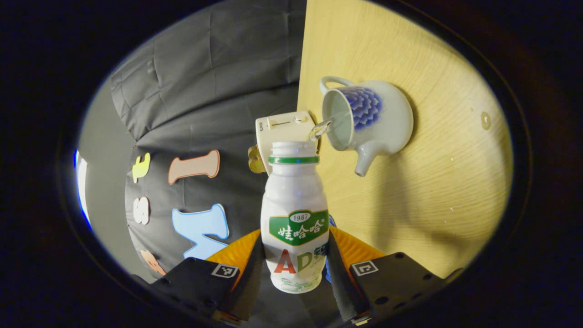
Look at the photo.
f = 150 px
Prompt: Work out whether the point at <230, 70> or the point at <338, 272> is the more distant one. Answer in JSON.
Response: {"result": "point at <230, 70>"}

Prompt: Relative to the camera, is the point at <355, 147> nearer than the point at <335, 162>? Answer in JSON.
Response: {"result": true}

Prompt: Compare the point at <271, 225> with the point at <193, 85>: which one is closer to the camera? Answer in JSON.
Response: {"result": "point at <271, 225>"}

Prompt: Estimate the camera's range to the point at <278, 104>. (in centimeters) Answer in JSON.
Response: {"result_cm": 73.9}

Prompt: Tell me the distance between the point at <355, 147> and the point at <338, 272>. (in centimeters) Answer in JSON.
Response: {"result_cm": 12.3}

